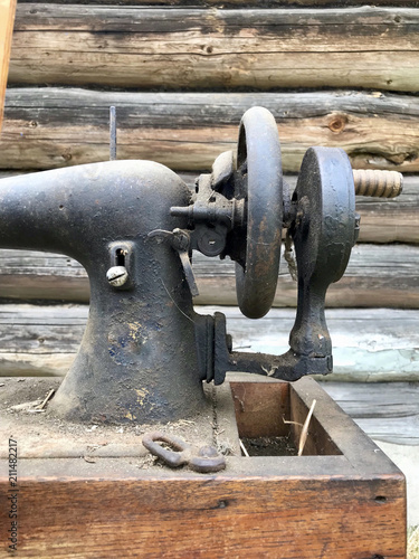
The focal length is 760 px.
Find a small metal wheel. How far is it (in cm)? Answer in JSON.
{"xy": [260, 212], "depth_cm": 48.5}
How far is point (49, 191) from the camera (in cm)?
54.6
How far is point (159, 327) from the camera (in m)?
0.542
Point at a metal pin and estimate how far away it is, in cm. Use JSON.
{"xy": [112, 133], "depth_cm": 58.8}
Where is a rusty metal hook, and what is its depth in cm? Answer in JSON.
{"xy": [183, 453], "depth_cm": 47.6}
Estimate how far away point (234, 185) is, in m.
0.550
